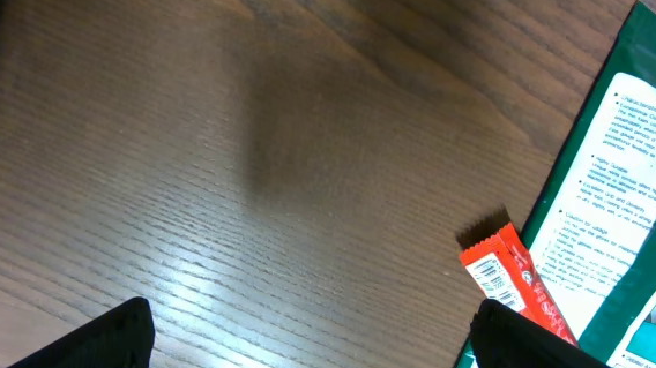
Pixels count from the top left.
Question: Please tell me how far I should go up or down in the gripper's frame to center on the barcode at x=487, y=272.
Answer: 5.2 centimeters down

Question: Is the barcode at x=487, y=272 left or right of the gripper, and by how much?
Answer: 9.2 centimeters to the right

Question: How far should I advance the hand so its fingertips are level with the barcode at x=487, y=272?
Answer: 8.3 centimeters

